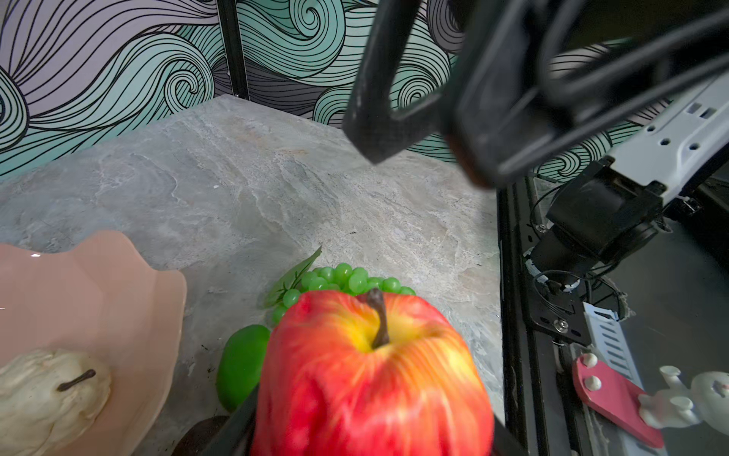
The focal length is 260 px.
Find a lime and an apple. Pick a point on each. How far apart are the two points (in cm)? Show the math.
Lime: pixel (244, 352), depth ≈ 20.6 cm
Apple: pixel (370, 382), depth ≈ 5.1 cm
Difference in the image plane ≈ 11.3 cm
Depth difference = 20.6 - 5.1 = 15.5 cm
Distance = √(difference in the image plane² + depth difference²) = √(11.3² + 15.5²) = 19.2 cm
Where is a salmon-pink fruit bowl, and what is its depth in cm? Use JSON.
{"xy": [87, 300], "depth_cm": 24.1}
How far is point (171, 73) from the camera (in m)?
0.566
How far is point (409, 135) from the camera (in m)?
0.077
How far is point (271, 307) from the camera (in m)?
0.288
